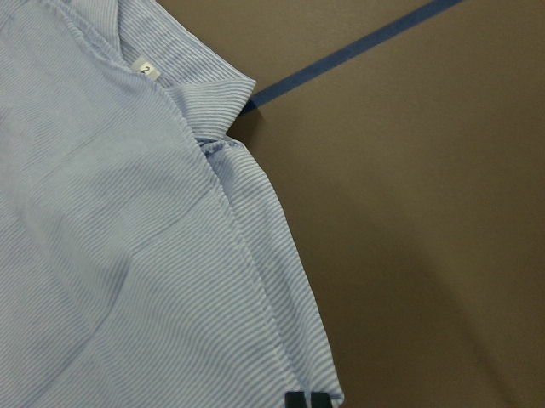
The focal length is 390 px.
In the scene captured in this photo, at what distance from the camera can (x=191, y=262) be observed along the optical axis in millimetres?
223

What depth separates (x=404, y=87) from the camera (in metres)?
0.247

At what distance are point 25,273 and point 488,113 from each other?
1.054 ft

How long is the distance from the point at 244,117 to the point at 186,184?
2.43 inches

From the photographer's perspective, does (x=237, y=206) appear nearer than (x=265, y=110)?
Yes

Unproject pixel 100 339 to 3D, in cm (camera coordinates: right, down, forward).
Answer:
(-10.8, 8.6, 24.6)

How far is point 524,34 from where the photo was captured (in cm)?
23.8

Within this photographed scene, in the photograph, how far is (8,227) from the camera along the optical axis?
28.5 cm

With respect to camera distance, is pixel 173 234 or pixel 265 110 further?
pixel 265 110

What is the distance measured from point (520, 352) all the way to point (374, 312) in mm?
77

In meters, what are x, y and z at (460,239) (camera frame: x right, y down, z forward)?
(0.106, 0.021, 0.223)

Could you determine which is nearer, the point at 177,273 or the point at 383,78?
the point at 177,273

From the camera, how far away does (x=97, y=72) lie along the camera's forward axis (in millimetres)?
284

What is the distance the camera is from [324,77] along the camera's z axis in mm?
258

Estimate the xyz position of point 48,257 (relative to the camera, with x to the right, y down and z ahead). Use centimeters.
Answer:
(-15.5, 3.8, 27.1)

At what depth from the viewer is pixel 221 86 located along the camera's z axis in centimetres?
26.6

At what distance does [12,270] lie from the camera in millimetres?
278

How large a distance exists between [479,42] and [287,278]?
187 mm

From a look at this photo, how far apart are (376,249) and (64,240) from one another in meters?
0.203

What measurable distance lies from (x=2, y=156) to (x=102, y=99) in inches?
3.51

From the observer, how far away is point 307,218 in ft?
0.795
